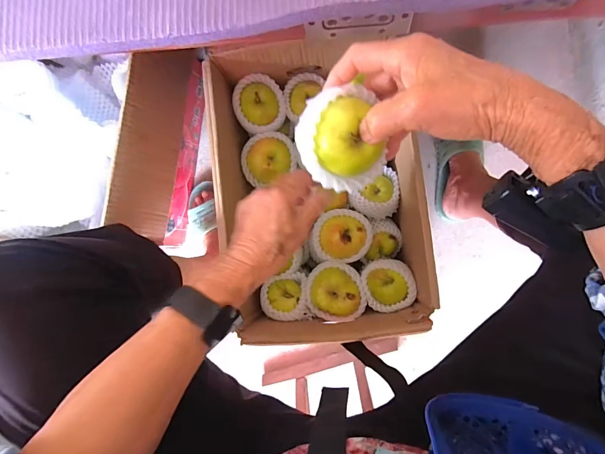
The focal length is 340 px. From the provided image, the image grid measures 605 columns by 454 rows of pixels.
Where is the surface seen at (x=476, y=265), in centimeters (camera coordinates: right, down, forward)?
(35.2, 7.9, 66.2)

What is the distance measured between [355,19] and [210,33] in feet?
0.43

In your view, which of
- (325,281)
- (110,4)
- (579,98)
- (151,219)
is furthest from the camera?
(579,98)

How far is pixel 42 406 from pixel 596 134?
42.7 cm

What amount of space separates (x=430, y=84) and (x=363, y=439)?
0.949 feet

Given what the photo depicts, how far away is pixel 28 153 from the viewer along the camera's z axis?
573 millimetres

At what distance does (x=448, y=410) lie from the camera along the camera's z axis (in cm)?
27.0

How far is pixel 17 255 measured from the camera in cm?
29.8

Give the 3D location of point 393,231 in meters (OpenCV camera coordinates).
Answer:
(0.156, 0.008, 0.565)

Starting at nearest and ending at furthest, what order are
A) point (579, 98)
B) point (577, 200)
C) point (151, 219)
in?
point (577, 200)
point (151, 219)
point (579, 98)

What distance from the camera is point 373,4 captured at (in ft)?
0.88

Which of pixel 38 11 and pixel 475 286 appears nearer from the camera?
pixel 38 11

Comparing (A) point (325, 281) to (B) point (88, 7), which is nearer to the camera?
(B) point (88, 7)

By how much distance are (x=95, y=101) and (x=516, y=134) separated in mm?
644

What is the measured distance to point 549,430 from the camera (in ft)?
0.81

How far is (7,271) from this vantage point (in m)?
0.29

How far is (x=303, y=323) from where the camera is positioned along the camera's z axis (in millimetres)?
523

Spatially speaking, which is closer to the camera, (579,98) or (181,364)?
(181,364)

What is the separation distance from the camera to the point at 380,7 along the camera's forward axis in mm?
269

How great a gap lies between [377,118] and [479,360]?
0.28 m

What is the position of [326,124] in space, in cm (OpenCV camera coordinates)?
(1.9, -7.6, 25.1)

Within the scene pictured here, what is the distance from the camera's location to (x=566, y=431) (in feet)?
0.79

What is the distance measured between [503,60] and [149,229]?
0.78 meters
